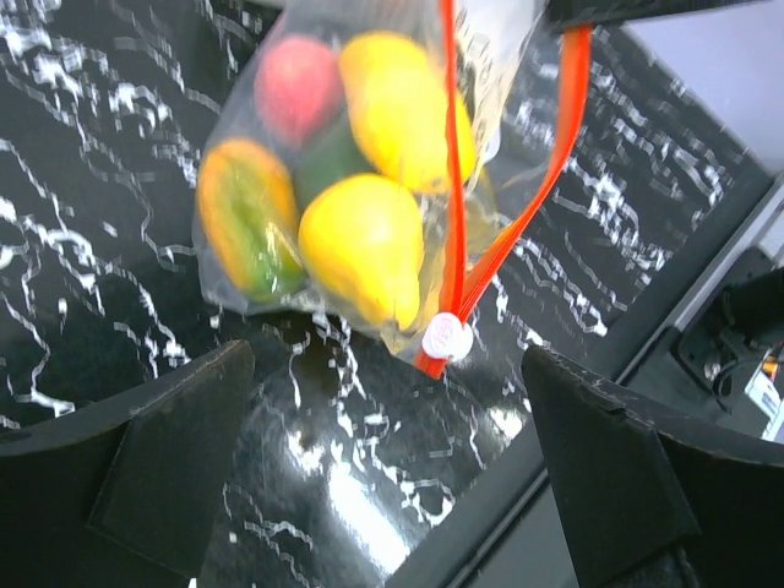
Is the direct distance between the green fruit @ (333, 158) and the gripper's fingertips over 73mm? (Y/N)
Y
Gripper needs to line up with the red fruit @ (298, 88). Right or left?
left
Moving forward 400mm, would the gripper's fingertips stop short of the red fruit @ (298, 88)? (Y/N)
N
